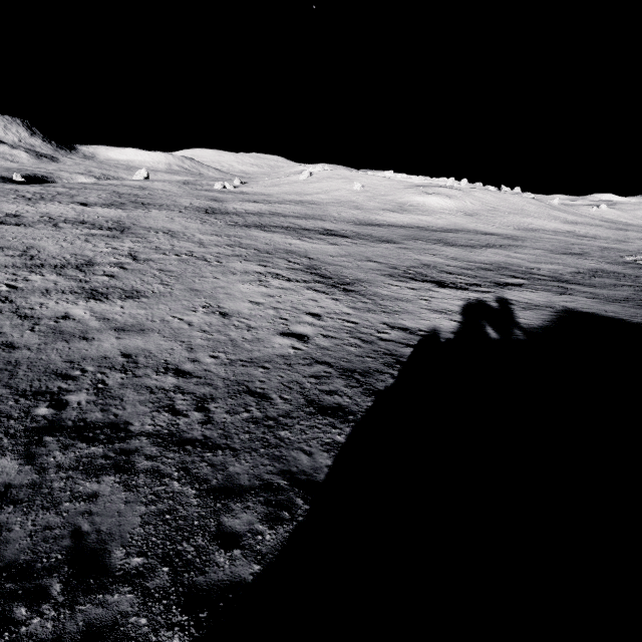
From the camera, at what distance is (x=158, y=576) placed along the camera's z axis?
527cm

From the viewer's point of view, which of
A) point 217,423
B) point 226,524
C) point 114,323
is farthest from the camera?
point 114,323

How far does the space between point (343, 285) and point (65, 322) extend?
16687 mm

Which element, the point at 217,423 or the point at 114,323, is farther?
the point at 114,323

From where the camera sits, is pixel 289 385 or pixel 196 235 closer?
pixel 289 385

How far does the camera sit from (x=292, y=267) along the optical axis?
1091 inches

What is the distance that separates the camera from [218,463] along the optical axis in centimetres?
779

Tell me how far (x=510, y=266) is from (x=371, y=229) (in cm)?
2434

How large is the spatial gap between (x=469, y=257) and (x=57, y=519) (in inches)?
1633

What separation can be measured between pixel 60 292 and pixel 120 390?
39.3 ft

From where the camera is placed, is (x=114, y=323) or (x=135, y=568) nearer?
(x=135, y=568)

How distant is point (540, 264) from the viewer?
3831cm

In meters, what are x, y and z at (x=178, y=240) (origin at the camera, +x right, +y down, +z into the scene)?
(-15.03, -8.49, 33.75)

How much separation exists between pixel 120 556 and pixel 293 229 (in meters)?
45.2

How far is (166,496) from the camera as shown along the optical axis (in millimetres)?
6848

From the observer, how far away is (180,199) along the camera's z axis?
239 feet

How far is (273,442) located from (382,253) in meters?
31.1

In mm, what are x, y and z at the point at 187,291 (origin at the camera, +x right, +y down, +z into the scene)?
(-8468, -1871, 20297)

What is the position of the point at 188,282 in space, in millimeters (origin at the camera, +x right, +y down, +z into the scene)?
(-9058, -2632, 21875)

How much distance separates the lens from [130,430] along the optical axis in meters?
8.97

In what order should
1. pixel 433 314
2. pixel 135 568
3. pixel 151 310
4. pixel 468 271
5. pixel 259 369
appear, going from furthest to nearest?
pixel 468 271, pixel 433 314, pixel 151 310, pixel 259 369, pixel 135 568

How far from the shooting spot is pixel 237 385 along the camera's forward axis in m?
11.4

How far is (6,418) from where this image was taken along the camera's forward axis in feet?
30.1
